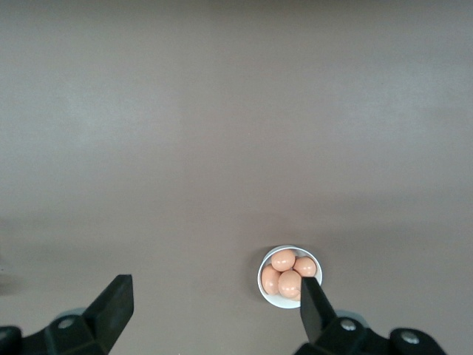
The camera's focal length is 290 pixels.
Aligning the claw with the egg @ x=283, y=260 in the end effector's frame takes 9.5 centimetres right and 12.7 centimetres down.
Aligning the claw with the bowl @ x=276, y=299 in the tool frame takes 8.5 centimetres right and 20.4 centimetres down.
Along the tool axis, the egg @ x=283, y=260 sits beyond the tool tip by 33.6 centimetres.
